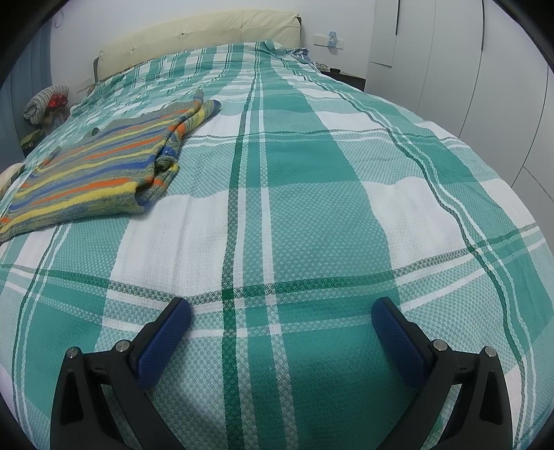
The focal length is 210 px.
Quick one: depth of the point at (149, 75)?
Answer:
79.9 cm
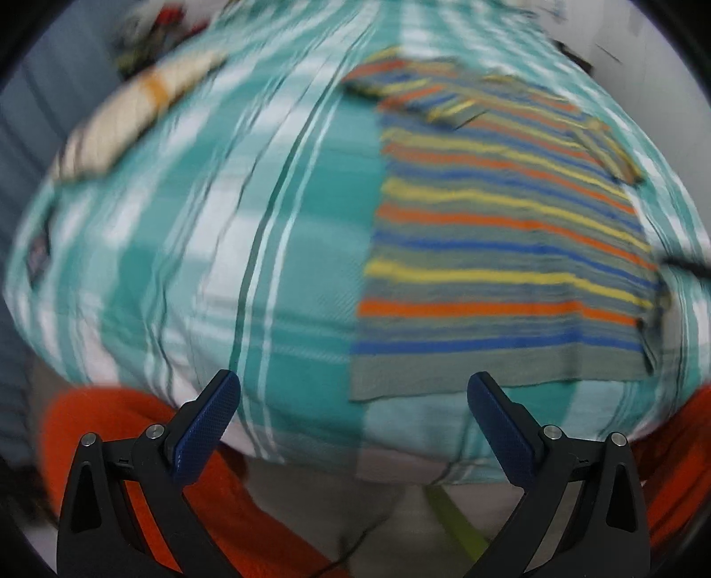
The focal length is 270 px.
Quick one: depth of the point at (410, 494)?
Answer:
47.9 cm
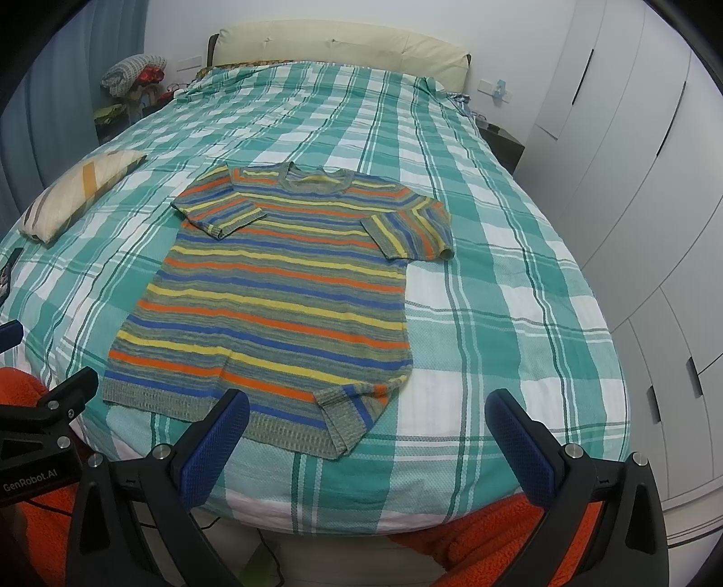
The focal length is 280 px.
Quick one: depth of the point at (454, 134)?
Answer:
91.1 cm
